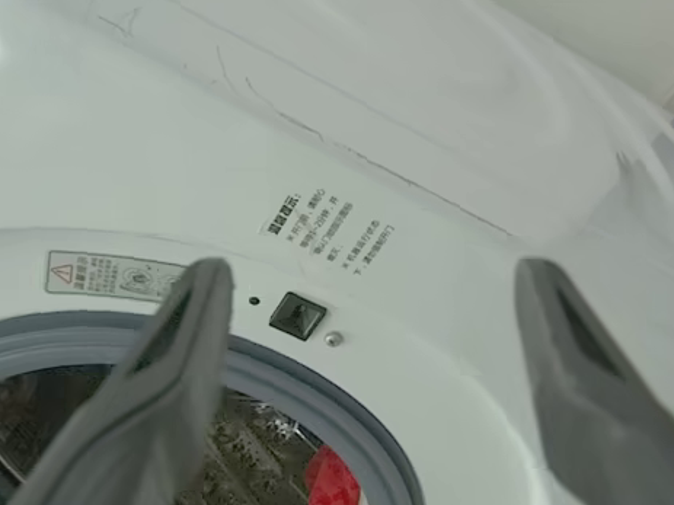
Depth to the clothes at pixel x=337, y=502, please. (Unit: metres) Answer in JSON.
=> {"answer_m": 0.569}
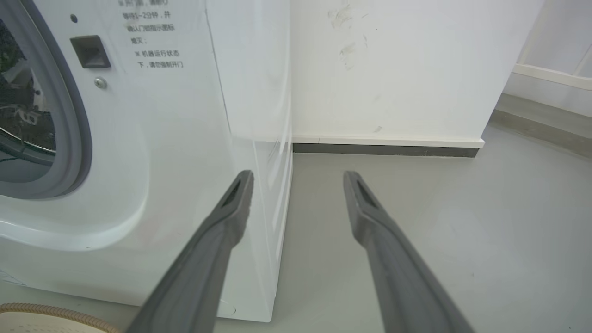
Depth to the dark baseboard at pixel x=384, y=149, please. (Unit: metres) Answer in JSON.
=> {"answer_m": 0.848}
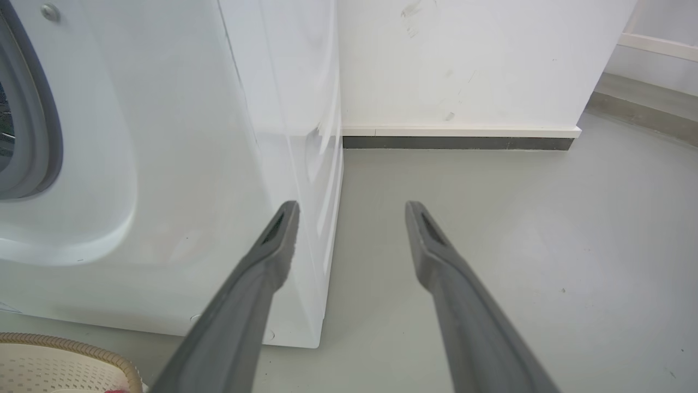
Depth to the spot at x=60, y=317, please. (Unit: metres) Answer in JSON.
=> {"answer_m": 0.421}
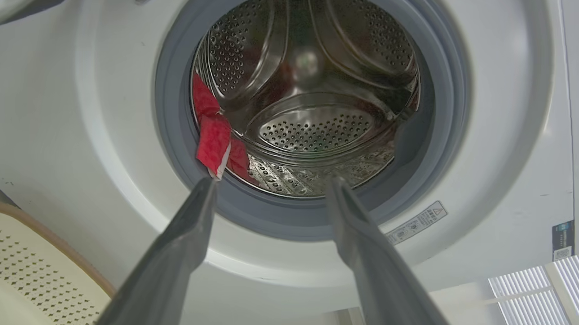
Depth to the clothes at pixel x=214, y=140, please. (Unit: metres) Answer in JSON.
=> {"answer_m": 0.420}
